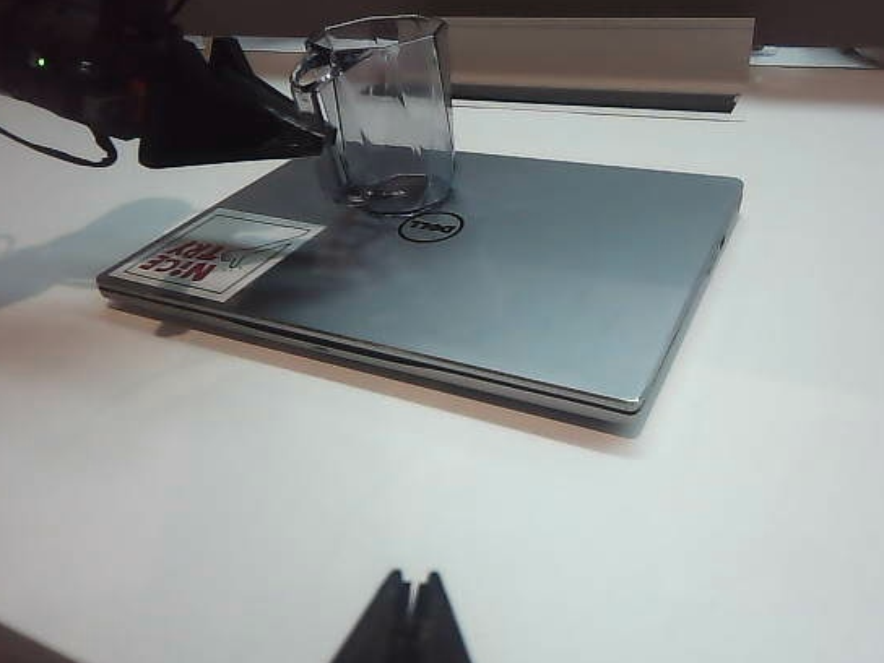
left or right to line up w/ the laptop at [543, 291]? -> right
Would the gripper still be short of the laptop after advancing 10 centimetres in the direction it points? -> yep
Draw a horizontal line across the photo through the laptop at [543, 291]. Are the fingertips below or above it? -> below
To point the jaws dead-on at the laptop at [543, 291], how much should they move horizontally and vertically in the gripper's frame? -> right: 3.3 centimetres, then down: 10.2 centimetres
